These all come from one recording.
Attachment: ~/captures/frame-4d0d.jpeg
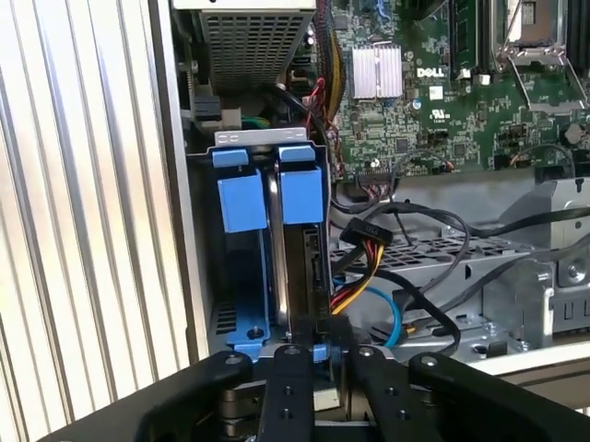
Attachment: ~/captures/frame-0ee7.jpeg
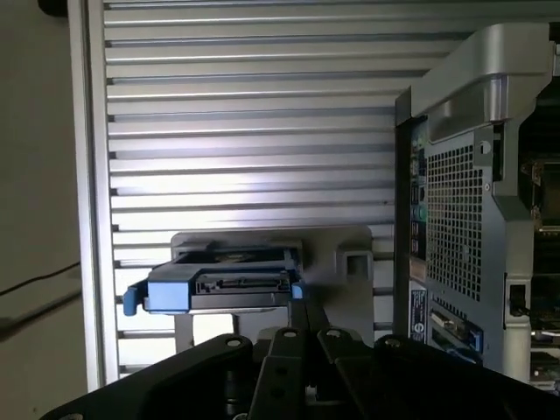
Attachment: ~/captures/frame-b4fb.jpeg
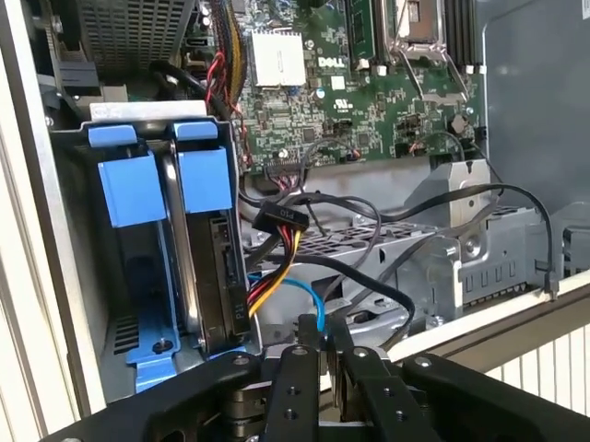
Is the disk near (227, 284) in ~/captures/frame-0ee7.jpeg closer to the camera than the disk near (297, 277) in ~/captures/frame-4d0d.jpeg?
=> No
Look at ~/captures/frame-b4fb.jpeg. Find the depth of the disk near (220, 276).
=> 16.9 centimetres
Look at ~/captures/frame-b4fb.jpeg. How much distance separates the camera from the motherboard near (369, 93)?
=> 35.0 centimetres
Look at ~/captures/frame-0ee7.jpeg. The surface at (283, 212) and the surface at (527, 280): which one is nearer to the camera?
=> The surface at (527, 280)
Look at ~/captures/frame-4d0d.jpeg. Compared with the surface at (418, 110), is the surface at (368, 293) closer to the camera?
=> Yes
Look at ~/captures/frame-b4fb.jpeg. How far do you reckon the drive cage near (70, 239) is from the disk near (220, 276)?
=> 6.4 centimetres
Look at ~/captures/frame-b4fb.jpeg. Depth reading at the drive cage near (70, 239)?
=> 12.9 centimetres
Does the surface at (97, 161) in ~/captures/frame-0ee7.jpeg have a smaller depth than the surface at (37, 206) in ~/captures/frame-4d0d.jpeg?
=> No
